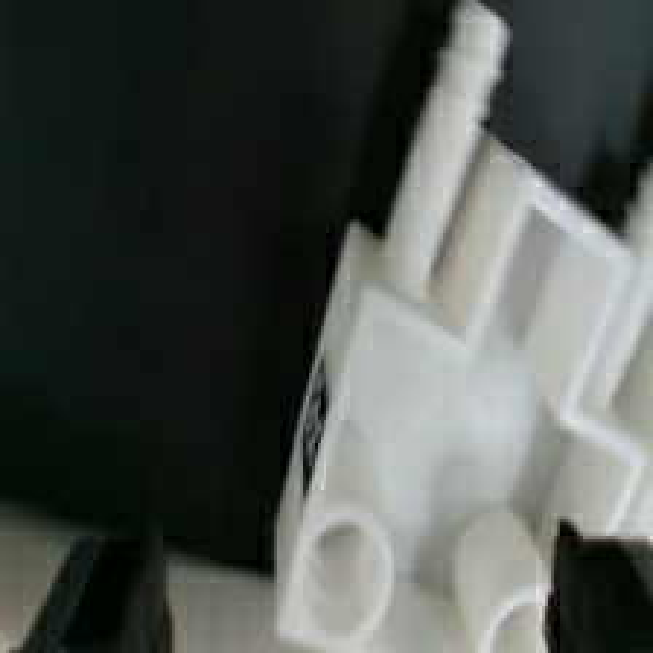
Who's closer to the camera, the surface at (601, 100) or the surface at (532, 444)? the surface at (601, 100)
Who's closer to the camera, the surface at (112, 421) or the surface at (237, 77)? the surface at (237, 77)
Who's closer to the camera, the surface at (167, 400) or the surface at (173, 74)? the surface at (173, 74)
